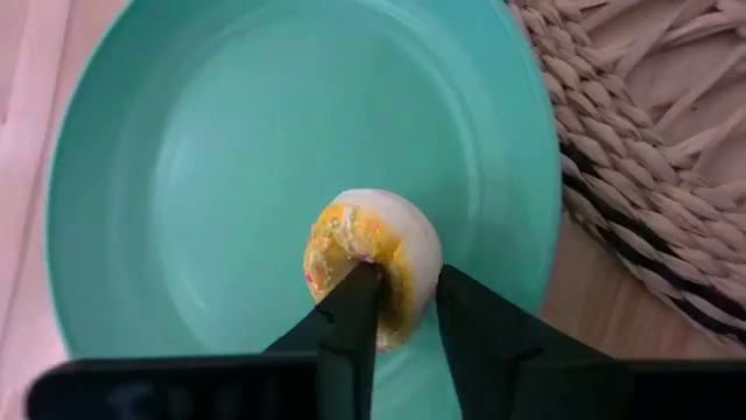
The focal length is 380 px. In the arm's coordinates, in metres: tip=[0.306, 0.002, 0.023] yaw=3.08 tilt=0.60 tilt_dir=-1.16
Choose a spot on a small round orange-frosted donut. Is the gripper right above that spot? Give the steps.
Small round orange-frosted donut: at (402, 247)
Going straight down, the gripper lands at: (411, 279)
Error right in the picture: about 0.002 m
Error up in the picture: about 0.008 m
Picture right, in the arm's axes = (cos(yaw), sin(yaw)) = (cos(3.08), sin(3.08)) = (-0.998, 0.062)
Picture up, in the arm's axes = (-sin(yaw), cos(yaw)) = (-0.062, -0.998)
Move = error right * picture right + error up * picture up = 0.002 * (-0.998, 0.062) + 0.008 * (-0.062, -0.998) = (-0.002, -0.008) m
Goal = tip + move = (0.306, 0.002) + (-0.002, -0.008) = (0.304, -0.006) m
Distance to move = sqrt((-0.002)^2 + (-0.008)^2) = 0.008 m
Lined up (within 0.02 m)? 0.008 < 0.02, so yes
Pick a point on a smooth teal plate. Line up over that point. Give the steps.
Smooth teal plate: at (187, 175)
Going straight down, the gripper lands at: (411, 279)
Error right in the picture: about -0.101 m
Error up in the picture: about 0.045 m
Picture right, in the arm's axes = (cos(yaw), sin(yaw)) = (cos(3.08), sin(3.08)) = (-0.998, 0.062)
Picture up, in the arm's axes = (-sin(yaw), cos(yaw)) = (-0.062, -0.998)
Move = error right * picture right + error up * picture up = -0.101 * (-0.998, 0.062) + 0.045 * (-0.062, -0.998) = (0.098, -0.051) m
Goal = tip + move = (0.306, 0.002) + (0.098, -0.051) = (0.404, -0.049) m
Distance to move = sqrt(0.098^2 + (-0.051)^2) = 0.110 m
Lined up already (within 0.02 m)? 0.110 >= 0.02, so no
